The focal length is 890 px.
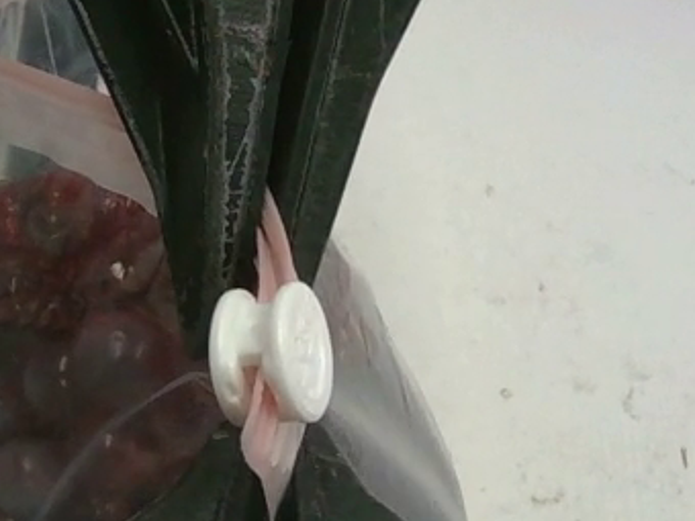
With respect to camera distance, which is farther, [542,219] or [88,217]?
[542,219]

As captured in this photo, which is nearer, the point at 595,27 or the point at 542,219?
the point at 542,219

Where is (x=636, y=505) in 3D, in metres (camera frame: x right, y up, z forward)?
(0.156, -0.133, 0.479)

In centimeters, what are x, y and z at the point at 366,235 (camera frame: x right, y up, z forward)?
(1.0, 1.3, 51.9)

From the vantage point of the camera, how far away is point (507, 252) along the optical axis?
54.3cm

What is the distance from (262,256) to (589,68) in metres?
0.576

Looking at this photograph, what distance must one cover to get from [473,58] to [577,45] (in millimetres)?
88

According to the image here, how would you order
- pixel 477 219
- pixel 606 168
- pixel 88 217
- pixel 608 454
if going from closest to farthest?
pixel 88 217, pixel 608 454, pixel 477 219, pixel 606 168

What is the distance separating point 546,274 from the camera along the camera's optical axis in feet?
1.782

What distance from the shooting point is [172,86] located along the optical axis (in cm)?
12.7

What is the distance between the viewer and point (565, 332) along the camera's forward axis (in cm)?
52.5

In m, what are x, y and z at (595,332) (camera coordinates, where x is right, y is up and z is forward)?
(0.145, -0.043, 0.531)

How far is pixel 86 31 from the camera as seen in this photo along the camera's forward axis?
13.6 centimetres

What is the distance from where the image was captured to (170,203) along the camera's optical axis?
0.414ft

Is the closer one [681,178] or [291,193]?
[291,193]

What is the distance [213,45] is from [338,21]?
0.016 m

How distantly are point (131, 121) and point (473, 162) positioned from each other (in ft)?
1.505

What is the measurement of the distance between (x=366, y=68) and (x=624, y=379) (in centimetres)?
44.1

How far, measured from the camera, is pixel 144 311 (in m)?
0.155

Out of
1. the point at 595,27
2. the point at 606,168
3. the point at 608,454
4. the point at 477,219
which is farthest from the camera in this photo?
the point at 595,27

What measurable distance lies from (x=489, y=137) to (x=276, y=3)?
1.597 ft

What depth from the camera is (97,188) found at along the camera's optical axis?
0.161 m

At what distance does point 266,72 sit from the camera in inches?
4.47
